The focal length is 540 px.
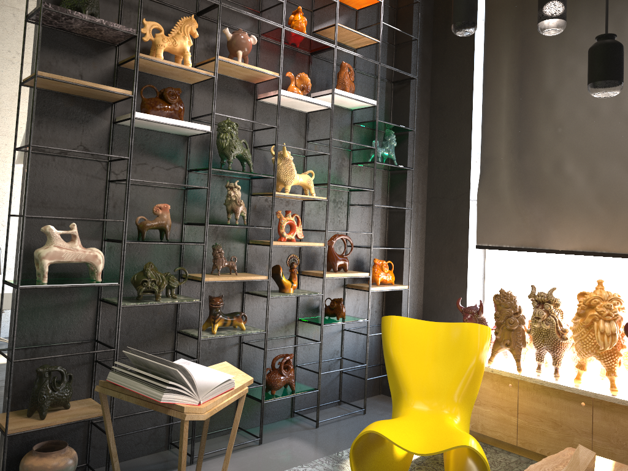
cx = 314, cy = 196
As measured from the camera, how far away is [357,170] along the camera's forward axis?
4.53 metres

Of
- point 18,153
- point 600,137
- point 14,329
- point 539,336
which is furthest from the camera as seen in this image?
point 600,137

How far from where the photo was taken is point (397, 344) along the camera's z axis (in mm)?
3225

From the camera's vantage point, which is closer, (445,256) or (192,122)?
(192,122)

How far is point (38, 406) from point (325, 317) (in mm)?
2083

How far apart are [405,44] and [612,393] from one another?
3142 millimetres

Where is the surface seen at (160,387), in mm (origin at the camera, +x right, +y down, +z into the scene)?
(-683, 850, 2413)

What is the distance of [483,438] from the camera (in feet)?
12.1

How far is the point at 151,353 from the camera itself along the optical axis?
3252 mm

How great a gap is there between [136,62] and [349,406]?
3.03m

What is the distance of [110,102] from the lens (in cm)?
310

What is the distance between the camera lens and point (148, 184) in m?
3.25

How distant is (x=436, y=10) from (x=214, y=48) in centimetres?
236

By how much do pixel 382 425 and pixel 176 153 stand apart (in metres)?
1.98

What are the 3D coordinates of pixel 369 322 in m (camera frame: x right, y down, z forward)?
(0.43, 0.98, 4.19)

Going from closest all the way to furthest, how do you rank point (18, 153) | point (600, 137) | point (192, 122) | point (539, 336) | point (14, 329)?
point (14, 329)
point (18, 153)
point (192, 122)
point (539, 336)
point (600, 137)

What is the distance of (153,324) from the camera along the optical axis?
3.27m

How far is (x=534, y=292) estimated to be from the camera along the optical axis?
3439 millimetres

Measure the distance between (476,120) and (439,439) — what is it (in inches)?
110

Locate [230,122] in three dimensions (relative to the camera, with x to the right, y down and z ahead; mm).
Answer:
(-526, -464, 3406)

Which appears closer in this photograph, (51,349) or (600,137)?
(51,349)

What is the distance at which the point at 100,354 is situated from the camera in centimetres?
305
